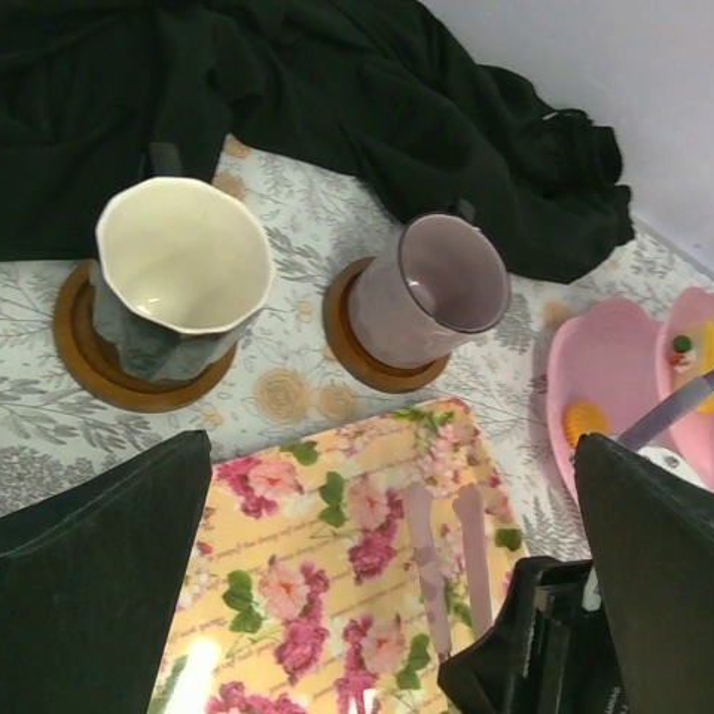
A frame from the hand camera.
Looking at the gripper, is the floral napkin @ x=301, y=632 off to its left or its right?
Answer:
left
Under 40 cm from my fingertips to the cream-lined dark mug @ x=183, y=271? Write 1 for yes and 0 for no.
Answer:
1
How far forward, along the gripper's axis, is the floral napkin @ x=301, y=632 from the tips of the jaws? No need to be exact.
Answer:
4 cm
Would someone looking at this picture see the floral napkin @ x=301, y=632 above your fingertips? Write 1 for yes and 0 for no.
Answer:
0
